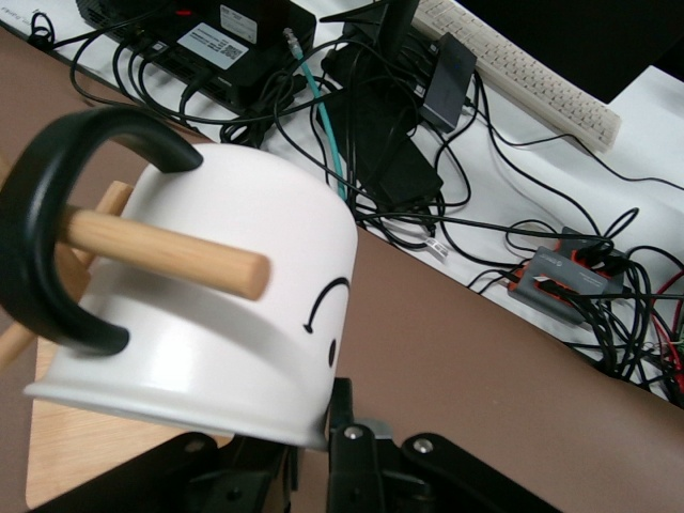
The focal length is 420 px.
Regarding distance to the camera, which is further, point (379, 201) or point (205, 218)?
point (379, 201)

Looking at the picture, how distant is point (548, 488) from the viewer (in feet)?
1.342

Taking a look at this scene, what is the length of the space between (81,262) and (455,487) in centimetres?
10.9

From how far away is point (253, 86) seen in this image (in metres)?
0.507

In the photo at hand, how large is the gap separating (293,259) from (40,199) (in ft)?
0.204

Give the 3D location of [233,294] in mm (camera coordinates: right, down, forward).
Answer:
(-21, 6, 77)

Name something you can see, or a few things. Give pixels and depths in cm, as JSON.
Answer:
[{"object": "peg", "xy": [161, 251], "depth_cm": 7.7}, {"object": "cup", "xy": [204, 300], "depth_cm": 10.4}]

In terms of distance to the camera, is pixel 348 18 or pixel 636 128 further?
pixel 636 128

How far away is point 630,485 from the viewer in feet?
1.410

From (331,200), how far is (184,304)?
0.059 metres

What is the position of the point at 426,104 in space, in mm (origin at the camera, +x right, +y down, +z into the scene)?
(112, -215, 567)

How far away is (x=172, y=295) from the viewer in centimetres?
10.3

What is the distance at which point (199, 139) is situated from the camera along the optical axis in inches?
19.12

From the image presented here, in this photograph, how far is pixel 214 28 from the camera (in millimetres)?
522

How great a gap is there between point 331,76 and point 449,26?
0.235 metres

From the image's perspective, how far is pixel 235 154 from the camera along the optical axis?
0.126 meters

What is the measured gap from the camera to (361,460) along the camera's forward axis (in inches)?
4.05

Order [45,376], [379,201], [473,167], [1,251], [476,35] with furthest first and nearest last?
[476,35], [473,167], [379,201], [45,376], [1,251]
